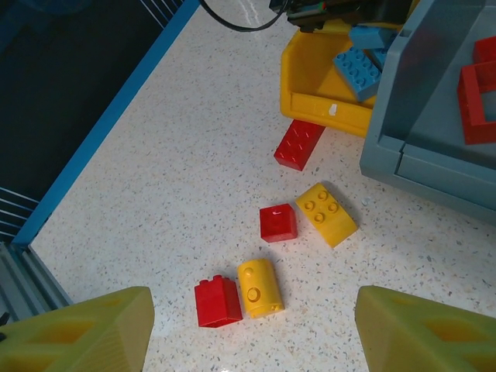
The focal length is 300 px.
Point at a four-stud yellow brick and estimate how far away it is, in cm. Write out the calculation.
Position in the image: (321, 208)
Edges: (307, 190), (345, 238)
Size in pixels = √((345 − 307)² + (238 − 190)²) = 61 px
Physical size ≈ 5.9 cm
Depth = focal length × physical size / size in pixels = 300 × 5.9 / 61 = 29.0 cm
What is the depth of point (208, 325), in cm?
28.7
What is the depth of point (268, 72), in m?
0.43
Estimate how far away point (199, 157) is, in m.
0.42
